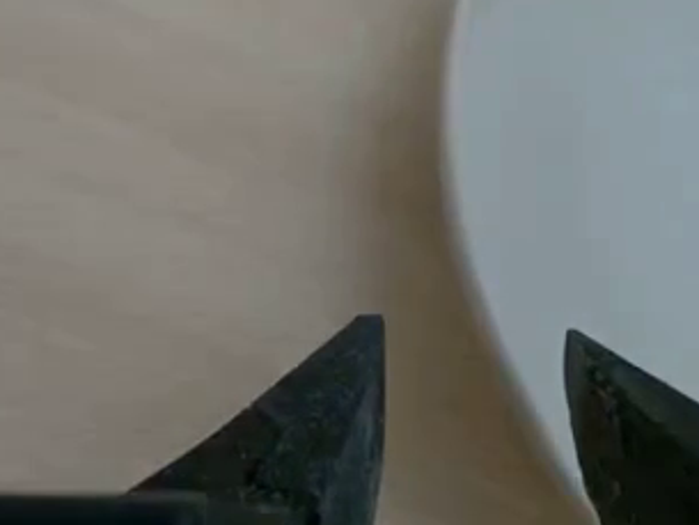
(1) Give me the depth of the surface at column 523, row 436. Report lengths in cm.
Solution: 13.6
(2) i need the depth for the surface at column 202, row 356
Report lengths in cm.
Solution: 12.4
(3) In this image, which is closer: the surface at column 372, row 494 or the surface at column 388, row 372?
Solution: surface at column 372, row 494
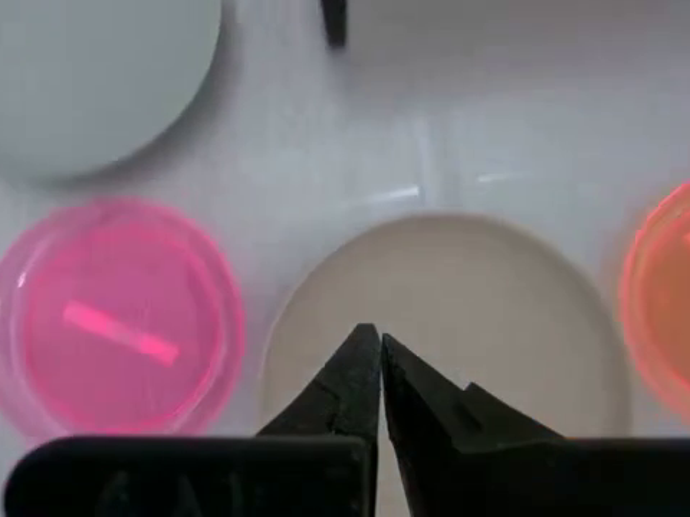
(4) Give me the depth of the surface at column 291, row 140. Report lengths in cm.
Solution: 27.6
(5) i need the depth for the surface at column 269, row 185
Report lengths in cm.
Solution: 27.4
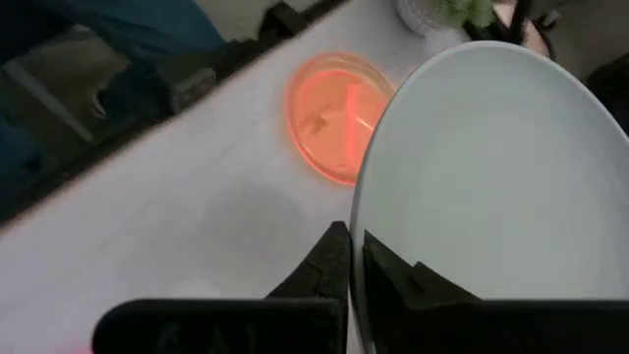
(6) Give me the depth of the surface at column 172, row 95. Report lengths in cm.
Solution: 25.3
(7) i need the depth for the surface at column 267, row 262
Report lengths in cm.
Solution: 30.5
